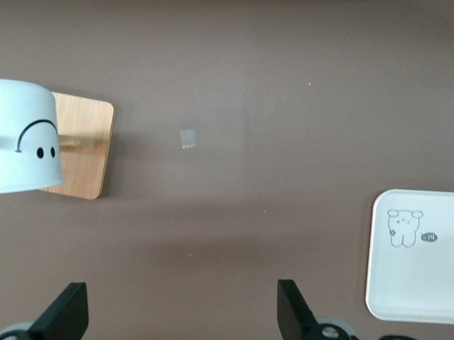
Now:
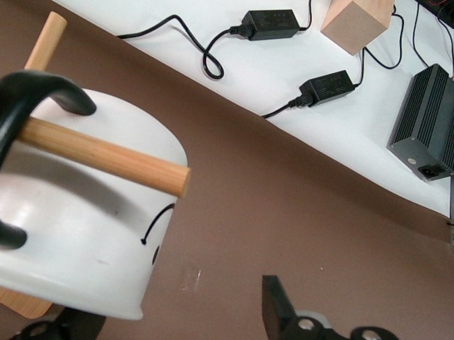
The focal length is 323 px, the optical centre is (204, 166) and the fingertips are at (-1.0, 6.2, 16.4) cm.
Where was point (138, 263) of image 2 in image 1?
[20, 162]
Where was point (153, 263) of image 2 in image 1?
[40, 156]
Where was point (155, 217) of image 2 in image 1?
[20, 135]
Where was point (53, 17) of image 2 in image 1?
out of view
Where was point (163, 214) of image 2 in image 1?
[27, 131]
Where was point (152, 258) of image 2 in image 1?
[37, 155]
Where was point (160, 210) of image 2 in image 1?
[22, 130]
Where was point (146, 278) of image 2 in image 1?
[40, 166]
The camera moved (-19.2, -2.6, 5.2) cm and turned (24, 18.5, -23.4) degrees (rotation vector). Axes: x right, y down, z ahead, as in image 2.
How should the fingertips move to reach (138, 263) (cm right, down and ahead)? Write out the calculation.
In image 1: (20, 162)
Lens distortion: small
Corrected for the turn = (20, 162) rotated by (-24, -18.5, 23.4) degrees = (-173, 193)
Parallax in x = -173 - 138 = -311 px
Pixels from centre = -173 - 204 = -377 px
Depth = (focal length × move right - pixels from centre × move ahead) / parallax = (323 × (-19.2) - (-377) × 5.2) / (-311) = (-6201.6 - (-1960.4)) / (-311) = -4241.2 / (-311) = 13.6 cm
Right of the camera = (x - centre x) × depth / focal length = (138 - 204) × 13.6 / 323 = -2.8 cm
Down from the camera = (y - centre y) × depth / focal length = (263 - 166) × 13.6 / 323 = 4.1 cm
Offset = (right, down, depth) - fingertips = (-2.8, 4.1, 13.6) - (-1.0, 6.2, 16.4) = (-1.8, -2.1, -2.8) cm
Between the fingers? no
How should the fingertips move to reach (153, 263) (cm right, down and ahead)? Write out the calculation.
In image 1: (40, 156)
Lens distortion: small
Corrected for the turn = (40, 156) rotated by (-24, -18.5, 23.4) degrees = (-138, 197)
Parallax in x = -138 - 153 = -291 px
Pixels from centre = -138 - 204 = -342 px
Depth = (focal length × move right - pixels from centre × move ahead) / parallax = (323 × (-19.2) - (-342) × 5.2) / (-291) = (-6201.6 - (-1778.4)) / (-291) = -4423.2 / (-291) = 15.2 cm
Right of the camera = (x - centre x) × depth / focal length = (153 - 204) × 15.2 / 323 = -2.4 cm
Down from the camera = (y - centre y) × depth / focal length = (263 - 166) × 15.2 / 323 = 4.6 cm
Offset = (right, down, depth) - fingertips = (-2.4, 4.6, 15.2) - (-1.0, 6.2, 16.4) = (-1.4, -1.6, -1.2) cm
Between the fingers? maybe
